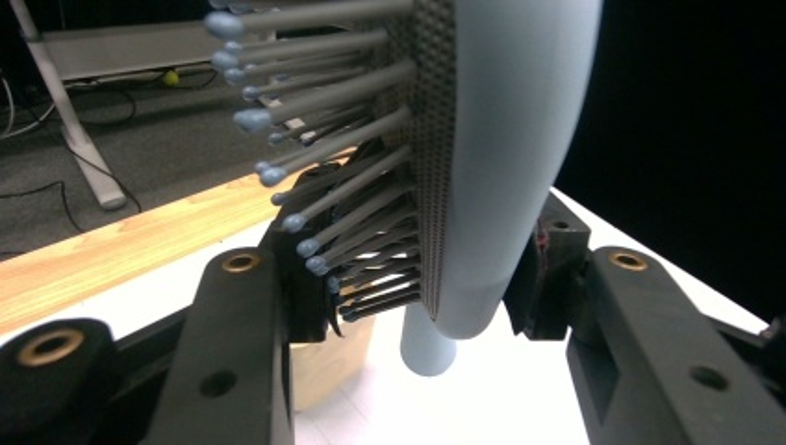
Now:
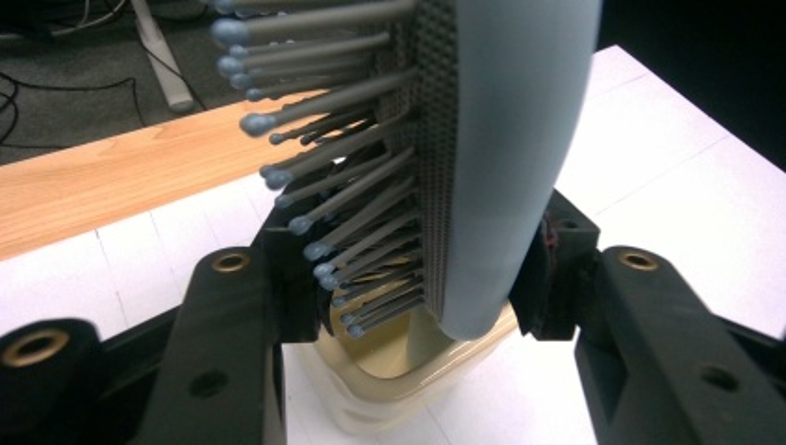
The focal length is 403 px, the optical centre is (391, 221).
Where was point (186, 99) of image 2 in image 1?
[118, 196]
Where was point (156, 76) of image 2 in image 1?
[85, 178]
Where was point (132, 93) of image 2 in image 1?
[61, 196]
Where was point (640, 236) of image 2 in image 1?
hidden
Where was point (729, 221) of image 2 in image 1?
hidden
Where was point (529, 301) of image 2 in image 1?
on the gripper
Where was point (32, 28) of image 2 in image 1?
out of view
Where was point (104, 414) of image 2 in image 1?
on the gripper
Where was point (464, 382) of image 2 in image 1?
[367, 371]
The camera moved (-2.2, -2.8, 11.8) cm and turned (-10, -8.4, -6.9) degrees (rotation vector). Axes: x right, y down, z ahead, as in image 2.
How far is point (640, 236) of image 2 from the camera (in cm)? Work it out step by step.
Same point in image 1: hidden, so can't triangulate
Depth by eye ≈ 30.2 cm
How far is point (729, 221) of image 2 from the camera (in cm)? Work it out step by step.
Same point in image 1: hidden, so can't triangulate
Depth by eye ≈ 32.2 cm
